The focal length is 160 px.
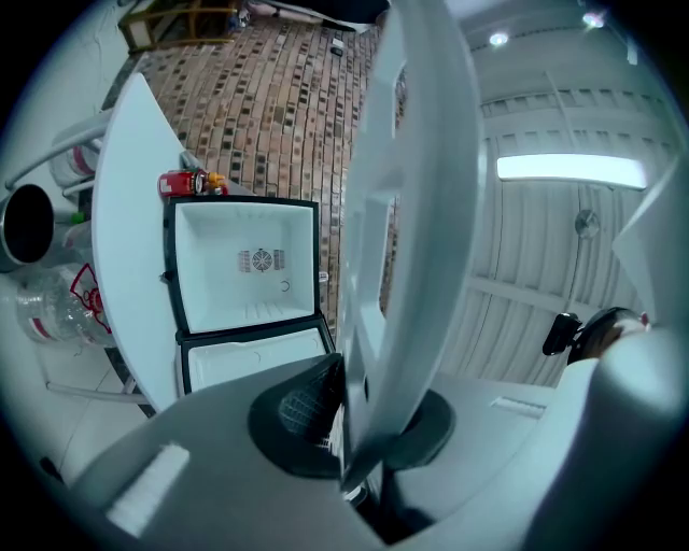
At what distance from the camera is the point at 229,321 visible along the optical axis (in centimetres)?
45.9

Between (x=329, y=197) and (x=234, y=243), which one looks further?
(x=329, y=197)

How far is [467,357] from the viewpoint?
4.898 ft

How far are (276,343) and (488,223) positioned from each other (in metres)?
2.000

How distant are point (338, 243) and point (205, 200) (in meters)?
0.731

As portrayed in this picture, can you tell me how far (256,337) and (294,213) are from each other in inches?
16.60

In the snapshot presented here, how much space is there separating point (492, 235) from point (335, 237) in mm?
1582

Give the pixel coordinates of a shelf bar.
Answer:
(415,214)

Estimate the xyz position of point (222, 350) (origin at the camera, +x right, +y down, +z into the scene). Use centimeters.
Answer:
(-32.6, 20.8, 35.3)

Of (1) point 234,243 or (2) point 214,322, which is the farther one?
(1) point 234,243

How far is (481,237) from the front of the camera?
1.361m

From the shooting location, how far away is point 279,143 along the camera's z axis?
67.6cm

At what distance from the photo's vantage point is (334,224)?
941mm

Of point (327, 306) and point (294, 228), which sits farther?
point (327, 306)

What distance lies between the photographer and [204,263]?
1.677 feet

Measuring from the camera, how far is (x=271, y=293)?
0.676 meters

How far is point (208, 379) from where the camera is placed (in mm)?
288

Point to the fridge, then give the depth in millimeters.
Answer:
[248,263], 607 millimeters

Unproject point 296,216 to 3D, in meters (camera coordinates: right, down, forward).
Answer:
(-0.173, -0.211, 0.571)
